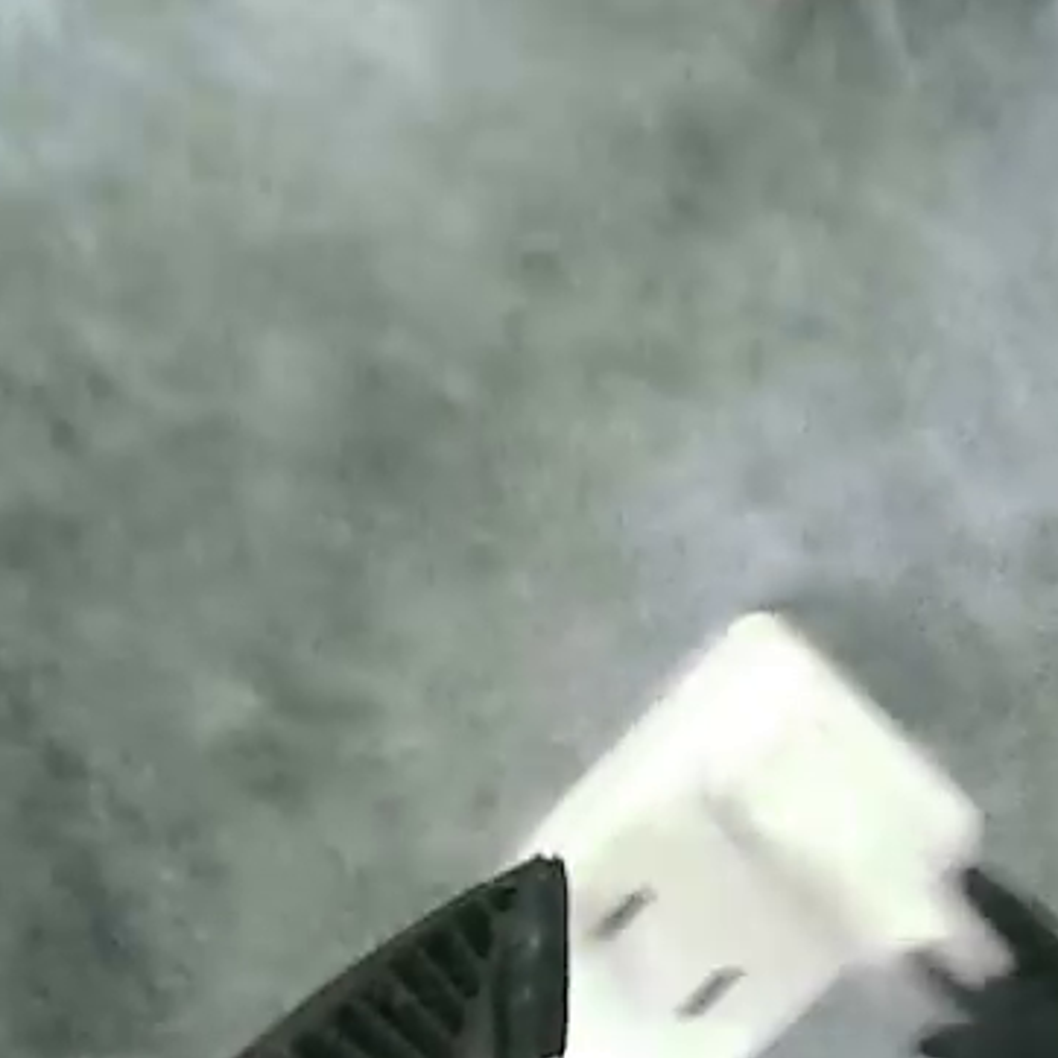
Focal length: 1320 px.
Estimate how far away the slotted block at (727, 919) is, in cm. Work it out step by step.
Real span ≈ 4.2 cm
Edges: (635, 723), (781, 1032)
Span in the image = √((781 - 635)² + (1032 - 723)²) = 342 px
Distance from the camera = focal length × real span / span in the image = 1320 × 4.2 / 342 = 16.2 cm
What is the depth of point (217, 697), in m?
0.16
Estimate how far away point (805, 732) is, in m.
0.15
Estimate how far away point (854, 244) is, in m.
0.15
